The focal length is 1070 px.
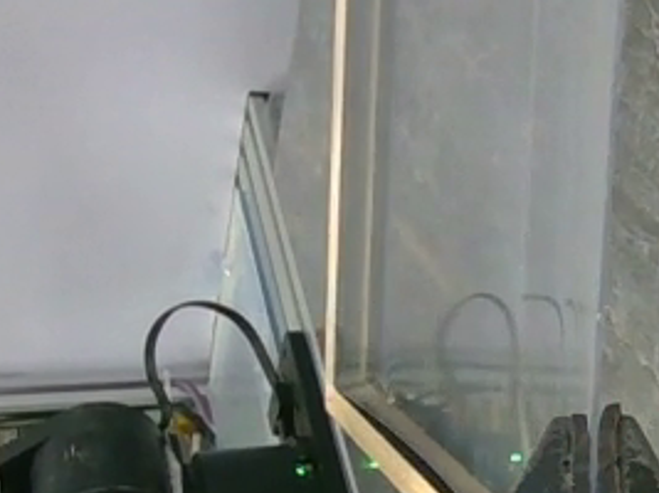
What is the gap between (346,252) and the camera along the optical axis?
55.1cm

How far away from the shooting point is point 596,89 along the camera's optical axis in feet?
0.991

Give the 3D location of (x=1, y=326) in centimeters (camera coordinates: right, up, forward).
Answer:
(-23.7, -6.3, 89.2)

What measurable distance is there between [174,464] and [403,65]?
0.237 metres

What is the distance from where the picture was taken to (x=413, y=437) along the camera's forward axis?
0.441 metres

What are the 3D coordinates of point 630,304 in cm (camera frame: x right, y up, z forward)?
(8.2, -1.5, 28.2)

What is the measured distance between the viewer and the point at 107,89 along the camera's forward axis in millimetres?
772

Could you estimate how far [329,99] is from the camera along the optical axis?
0.586 m

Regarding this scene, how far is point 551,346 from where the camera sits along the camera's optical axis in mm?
330

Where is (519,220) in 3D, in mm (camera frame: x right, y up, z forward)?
(63, 9, 352)

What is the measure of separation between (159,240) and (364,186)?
0.365 m

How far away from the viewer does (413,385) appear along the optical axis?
1.507 ft

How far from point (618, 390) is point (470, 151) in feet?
0.445

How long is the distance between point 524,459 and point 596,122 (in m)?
0.117

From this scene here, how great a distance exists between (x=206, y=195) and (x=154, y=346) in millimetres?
141

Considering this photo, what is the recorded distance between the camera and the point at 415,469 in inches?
15.78

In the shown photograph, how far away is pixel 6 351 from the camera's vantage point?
2.991ft
